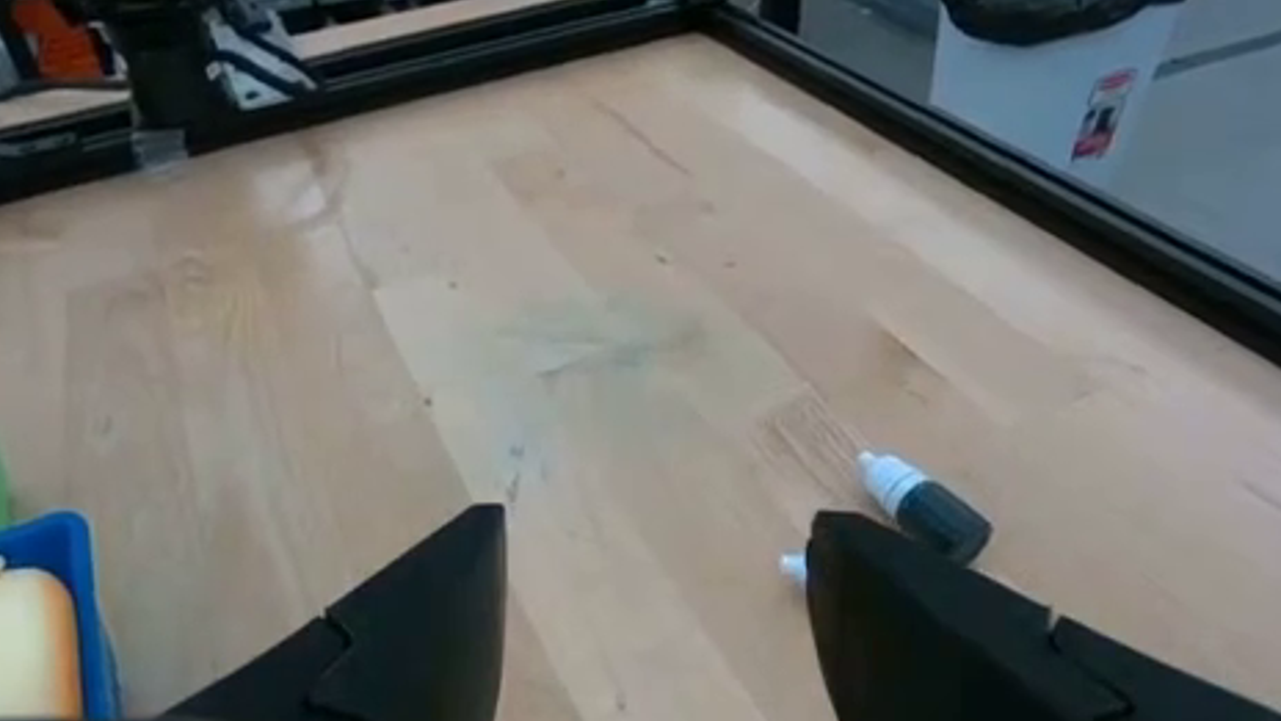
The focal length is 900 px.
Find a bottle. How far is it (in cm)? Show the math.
Location: (934, 517)
Endpoints: (858, 466), (980, 547)
Size in pixels = sqrt((980 - 858)**2 + (547 - 466)**2) = 146 px
Actual size ~ 4.7 cm
Depth = focal length * actual size / size in pixels = 900 * 4.7 / 146 = 29.0 cm
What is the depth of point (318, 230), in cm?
47.5
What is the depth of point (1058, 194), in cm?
41.2
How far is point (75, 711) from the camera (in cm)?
19.5
